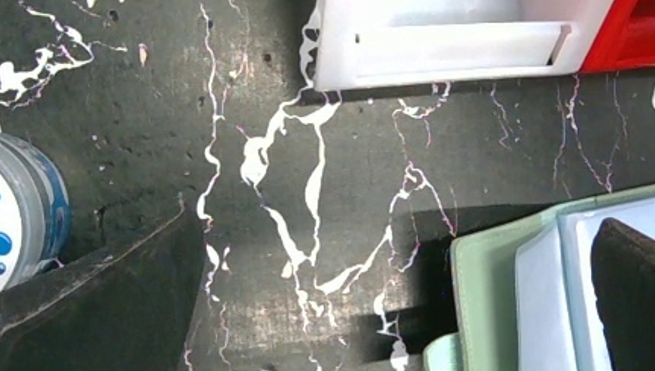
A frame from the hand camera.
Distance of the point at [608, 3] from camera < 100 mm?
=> no
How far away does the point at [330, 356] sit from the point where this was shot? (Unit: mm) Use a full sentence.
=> The camera's distance to the point at [330, 356] comes out to 298 mm.
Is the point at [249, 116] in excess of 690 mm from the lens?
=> no
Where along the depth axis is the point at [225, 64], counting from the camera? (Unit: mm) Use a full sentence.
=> In camera coordinates, the point at [225, 64] has a depth of 284 mm.
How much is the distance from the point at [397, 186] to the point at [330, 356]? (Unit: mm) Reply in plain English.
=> Straight-line distance, the point at [397, 186] to the point at [330, 356]: 81 mm.
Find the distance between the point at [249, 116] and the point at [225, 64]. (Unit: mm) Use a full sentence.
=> The point at [225, 64] lies at a distance from the point at [249, 116] of about 24 mm.
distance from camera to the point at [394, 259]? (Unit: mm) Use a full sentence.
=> In this image, the depth of the point at [394, 259] is roughly 302 mm.
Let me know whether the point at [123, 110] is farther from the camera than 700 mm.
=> no
